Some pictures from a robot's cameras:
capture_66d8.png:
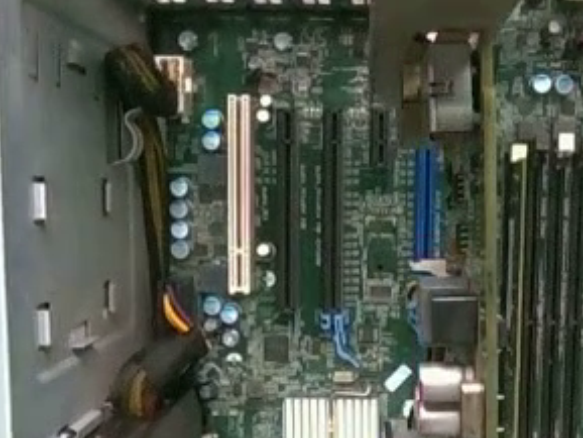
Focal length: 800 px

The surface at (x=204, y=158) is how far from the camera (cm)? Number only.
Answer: 35.9
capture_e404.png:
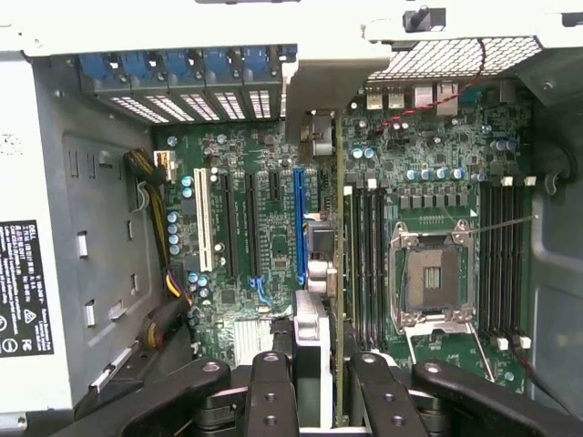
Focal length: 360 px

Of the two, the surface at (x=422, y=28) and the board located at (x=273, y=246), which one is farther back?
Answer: board located at (x=273, y=246)
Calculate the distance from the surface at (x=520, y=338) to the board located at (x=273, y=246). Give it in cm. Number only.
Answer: 23.4
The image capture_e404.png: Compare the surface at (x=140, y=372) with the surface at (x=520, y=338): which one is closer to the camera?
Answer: surface at (x=140, y=372)
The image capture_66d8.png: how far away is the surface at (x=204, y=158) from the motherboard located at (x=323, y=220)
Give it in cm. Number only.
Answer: 5.9
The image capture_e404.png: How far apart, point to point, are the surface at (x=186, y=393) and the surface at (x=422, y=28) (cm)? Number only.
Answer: 16.7
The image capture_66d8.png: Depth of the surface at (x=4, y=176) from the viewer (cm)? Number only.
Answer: 22.7
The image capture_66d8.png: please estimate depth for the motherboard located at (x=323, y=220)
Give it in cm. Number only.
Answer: 35.4
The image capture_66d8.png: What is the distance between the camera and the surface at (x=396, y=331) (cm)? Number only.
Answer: 35.7
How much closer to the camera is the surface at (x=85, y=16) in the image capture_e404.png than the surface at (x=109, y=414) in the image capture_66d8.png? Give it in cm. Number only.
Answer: 14.7
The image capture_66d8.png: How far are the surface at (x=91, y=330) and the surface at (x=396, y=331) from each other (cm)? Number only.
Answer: 13.6
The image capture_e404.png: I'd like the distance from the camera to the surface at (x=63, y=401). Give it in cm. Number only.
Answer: 17.2
